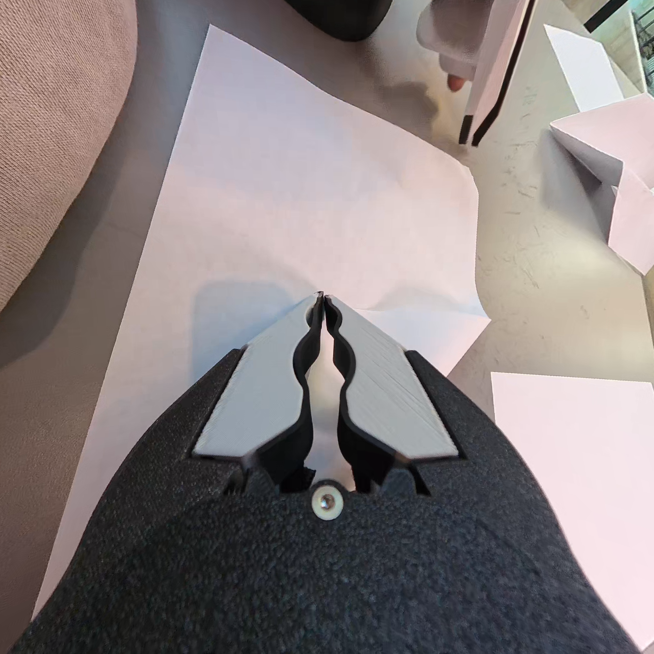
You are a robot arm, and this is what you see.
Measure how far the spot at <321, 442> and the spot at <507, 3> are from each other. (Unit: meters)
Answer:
Estimated: 0.251 m.
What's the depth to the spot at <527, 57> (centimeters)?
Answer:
Depth: 33.9 cm.
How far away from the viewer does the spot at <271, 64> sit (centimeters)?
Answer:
Close to 17.3 cm.
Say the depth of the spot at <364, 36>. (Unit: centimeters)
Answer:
The camera is 21.1 cm from the spot at <364, 36>.
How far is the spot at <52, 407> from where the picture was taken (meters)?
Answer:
Its depth is about 0.102 m.
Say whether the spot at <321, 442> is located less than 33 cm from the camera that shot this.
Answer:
Yep
